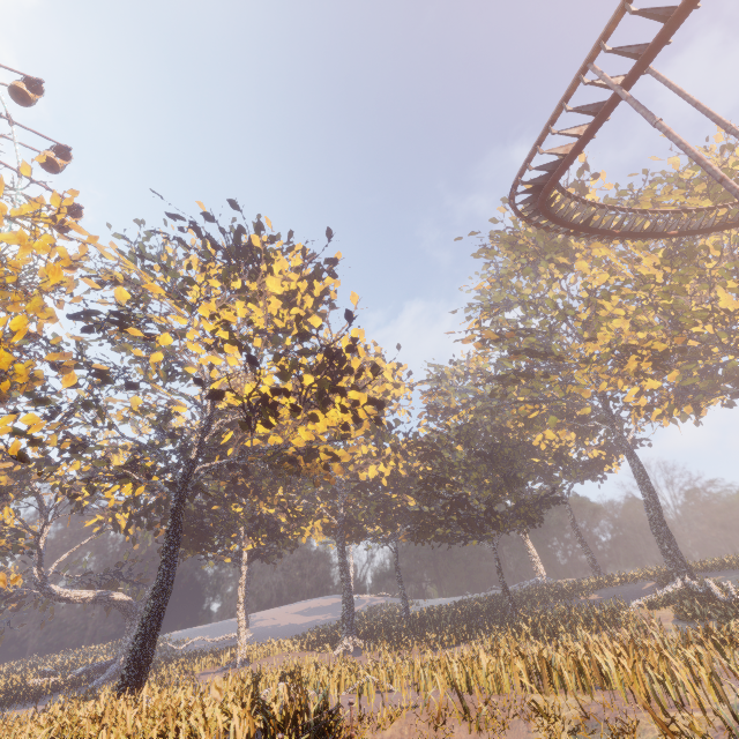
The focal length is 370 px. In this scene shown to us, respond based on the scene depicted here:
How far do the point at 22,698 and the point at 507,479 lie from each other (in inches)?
1883

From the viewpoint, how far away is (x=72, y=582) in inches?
2042

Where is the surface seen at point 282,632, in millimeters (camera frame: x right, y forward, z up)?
(-13935, 59062, -41990)

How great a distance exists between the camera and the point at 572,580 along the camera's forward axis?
46344mm

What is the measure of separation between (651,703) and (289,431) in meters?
18.9

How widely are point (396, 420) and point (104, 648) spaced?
68614 mm

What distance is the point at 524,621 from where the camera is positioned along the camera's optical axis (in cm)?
2833

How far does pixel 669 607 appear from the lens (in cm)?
2430

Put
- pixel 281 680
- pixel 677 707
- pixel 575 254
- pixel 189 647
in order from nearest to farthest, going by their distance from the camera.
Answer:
pixel 677 707 → pixel 281 680 → pixel 575 254 → pixel 189 647

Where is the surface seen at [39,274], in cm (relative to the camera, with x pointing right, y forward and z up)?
(-1025, 1148, 296)

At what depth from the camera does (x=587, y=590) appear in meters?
39.1

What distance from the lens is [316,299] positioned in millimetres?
32094

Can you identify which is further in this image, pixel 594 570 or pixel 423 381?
pixel 423 381

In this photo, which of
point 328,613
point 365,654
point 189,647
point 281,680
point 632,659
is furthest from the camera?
point 328,613

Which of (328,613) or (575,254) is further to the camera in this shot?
(328,613)

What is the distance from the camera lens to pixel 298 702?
11.1m

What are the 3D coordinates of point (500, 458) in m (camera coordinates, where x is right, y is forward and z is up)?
(12.84, 36.19, -8.76)

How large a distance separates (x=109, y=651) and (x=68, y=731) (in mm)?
71035

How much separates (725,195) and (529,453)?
97.8 ft

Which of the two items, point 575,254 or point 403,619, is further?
point 403,619

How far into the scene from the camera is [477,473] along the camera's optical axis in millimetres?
33188

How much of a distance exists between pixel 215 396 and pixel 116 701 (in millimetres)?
12292

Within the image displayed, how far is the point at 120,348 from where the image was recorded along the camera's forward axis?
25438 mm
